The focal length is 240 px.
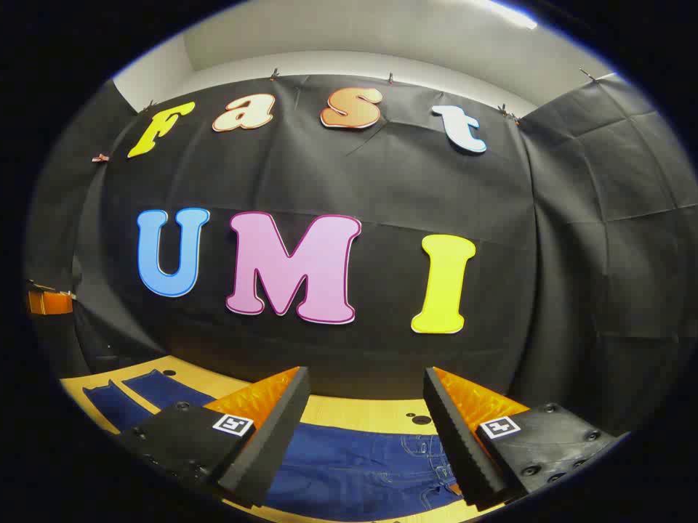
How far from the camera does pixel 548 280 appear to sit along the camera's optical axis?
1.956 ft

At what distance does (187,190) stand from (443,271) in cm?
86.2

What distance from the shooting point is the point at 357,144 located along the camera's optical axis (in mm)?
655

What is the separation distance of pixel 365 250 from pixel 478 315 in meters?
0.423

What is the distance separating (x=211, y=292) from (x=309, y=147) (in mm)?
578

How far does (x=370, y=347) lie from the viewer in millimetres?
612

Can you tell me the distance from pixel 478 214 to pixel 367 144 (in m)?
0.435

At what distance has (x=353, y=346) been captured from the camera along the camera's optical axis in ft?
2.002

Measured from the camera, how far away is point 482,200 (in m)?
0.655

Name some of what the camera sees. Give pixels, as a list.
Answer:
- plain pale wall [363, 62]

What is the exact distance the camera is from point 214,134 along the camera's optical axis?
24.23 inches

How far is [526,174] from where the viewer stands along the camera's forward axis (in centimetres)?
69.1

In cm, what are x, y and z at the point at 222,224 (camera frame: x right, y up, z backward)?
(-37.9, 12.7, -61.2)

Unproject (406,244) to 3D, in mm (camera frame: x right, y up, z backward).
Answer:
(158, 54, -623)

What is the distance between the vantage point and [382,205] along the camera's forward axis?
2.079 feet
